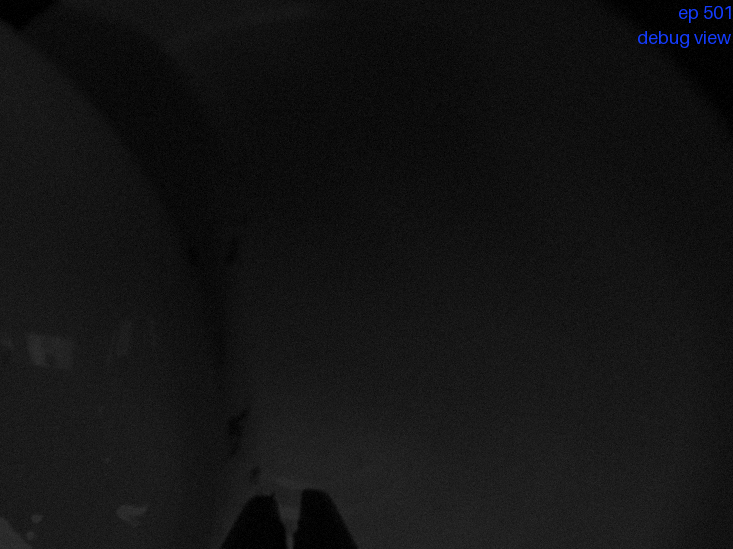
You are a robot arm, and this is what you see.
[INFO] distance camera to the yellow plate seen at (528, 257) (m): 0.173
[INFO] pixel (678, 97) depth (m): 0.168
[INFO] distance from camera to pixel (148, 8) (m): 0.163
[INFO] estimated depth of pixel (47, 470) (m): 0.160
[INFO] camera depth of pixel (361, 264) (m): 0.173
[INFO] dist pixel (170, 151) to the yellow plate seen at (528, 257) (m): 0.081
